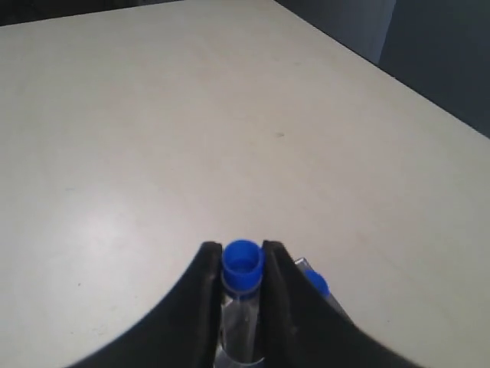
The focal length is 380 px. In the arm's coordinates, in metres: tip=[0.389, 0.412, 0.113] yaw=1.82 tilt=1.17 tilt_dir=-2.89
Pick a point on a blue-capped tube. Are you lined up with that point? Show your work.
Blue-capped tube: pixel (243, 264)
Where the gripper would land if it went straight down: (242, 268)
Offset right in the image ≈ -0.001 m
Offset up in the image ≈ -0.006 m
Image right, in the arm's axes = (cos(yaw), sin(yaw)) = (cos(1.82), sin(1.82)) = (-0.247, 0.969)
Image up, in the arm's axes = (-sin(yaw), cos(yaw)) = (-0.969, -0.247)
Move = offset right × image right + offset up × image up = -0.001 × (-0.247, 0.969) + (-0.006) × (-0.969, -0.247) = (0.006, 0.001) m
Target = tip + move = (0.389, 0.412) + (0.006, 0.001) = (0.395, 0.413) m
Distance to move = √(0.006² + 0.001²) = 0.006 m
Lined up (within 0.02 m)? 0.006 < 0.02, so yes
